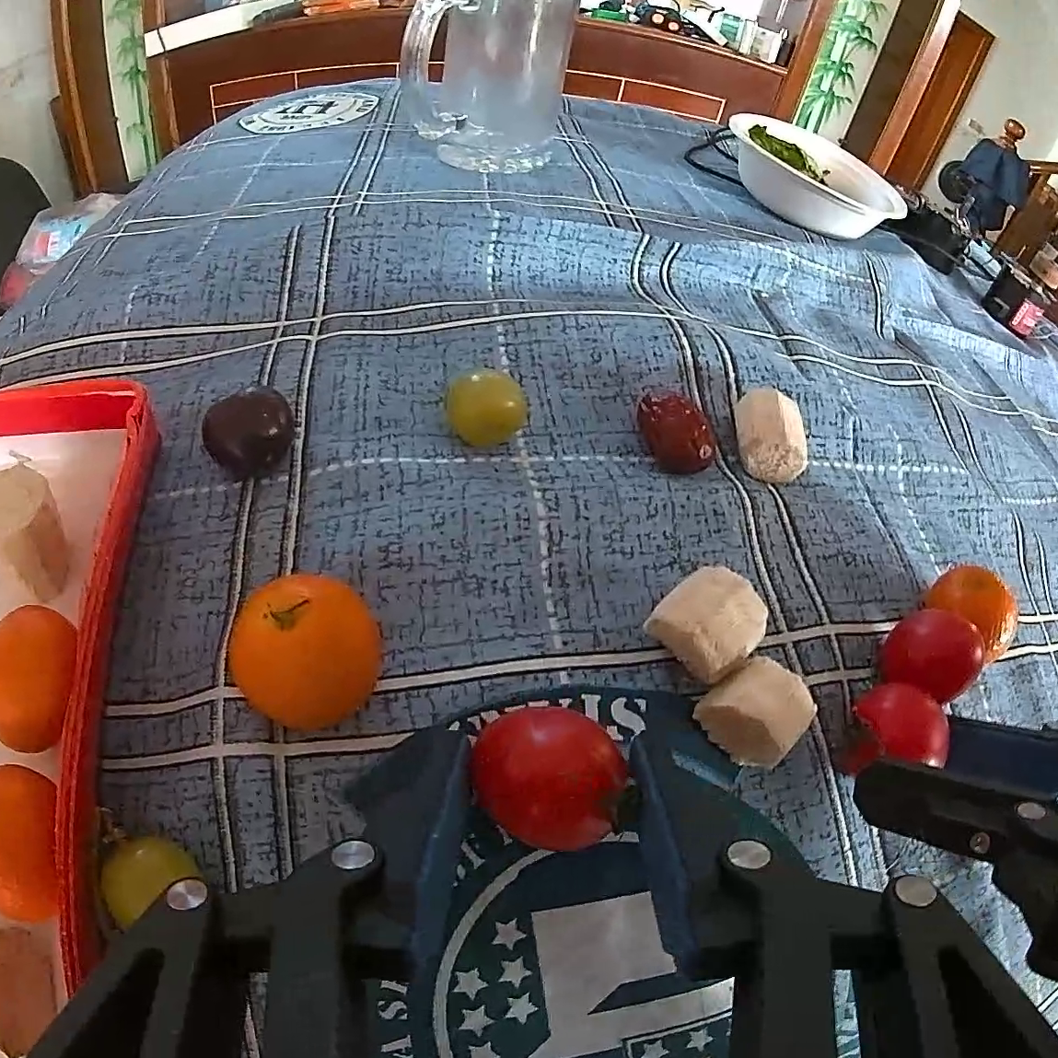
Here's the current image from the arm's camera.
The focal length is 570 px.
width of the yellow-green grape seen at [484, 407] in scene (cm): 2.5
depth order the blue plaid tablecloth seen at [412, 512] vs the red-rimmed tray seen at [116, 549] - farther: blue plaid tablecloth
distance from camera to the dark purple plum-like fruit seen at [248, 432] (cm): 14.5
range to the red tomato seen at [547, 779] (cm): 10.4
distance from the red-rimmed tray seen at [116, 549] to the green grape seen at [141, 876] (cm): 8.0
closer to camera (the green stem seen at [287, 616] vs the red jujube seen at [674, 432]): green stem
